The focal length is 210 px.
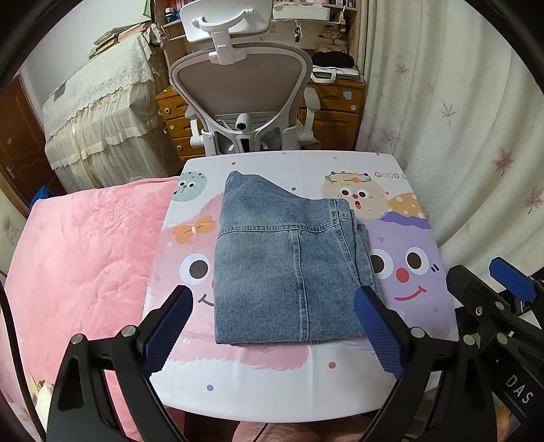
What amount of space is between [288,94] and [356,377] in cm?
82.2

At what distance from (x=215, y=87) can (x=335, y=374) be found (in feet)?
2.83

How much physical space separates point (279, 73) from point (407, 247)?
2.048 ft

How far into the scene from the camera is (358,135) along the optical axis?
1086mm

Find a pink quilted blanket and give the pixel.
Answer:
[78,265]

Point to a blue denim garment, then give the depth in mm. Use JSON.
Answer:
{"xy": [289, 265], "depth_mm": 337}

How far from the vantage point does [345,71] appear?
78.1 cm

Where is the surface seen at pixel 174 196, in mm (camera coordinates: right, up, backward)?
(-262, 94, -525)

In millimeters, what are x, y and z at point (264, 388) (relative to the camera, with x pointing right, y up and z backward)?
(-11, -260, -274)

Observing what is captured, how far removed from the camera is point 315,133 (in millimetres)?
1106

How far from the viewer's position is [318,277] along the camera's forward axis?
1.066 ft

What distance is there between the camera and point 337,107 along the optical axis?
0.95 m

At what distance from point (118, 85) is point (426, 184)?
1670mm

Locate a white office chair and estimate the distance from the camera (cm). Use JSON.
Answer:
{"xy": [241, 88], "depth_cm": 60.3}

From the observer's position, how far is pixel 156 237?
60.6cm

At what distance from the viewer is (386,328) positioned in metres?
0.07

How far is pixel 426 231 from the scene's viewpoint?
41.1cm

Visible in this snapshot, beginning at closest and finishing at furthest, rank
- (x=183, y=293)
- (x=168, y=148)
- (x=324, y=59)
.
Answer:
(x=183, y=293)
(x=324, y=59)
(x=168, y=148)

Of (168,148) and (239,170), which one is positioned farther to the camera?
(168,148)

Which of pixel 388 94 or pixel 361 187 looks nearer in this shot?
pixel 361 187

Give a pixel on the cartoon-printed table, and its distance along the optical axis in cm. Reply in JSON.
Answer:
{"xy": [401, 272], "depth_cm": 36.6}

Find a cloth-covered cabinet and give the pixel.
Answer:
(99, 116)
